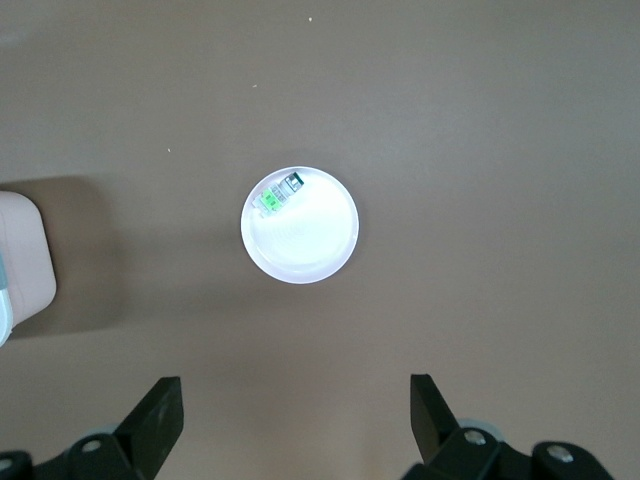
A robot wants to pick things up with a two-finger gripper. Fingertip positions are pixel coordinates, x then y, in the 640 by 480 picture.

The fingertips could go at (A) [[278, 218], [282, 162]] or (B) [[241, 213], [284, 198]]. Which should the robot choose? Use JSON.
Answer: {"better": "A", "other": "finger_hits_object"}

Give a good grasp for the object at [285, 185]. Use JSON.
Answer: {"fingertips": [[242, 195], [283, 216]]}

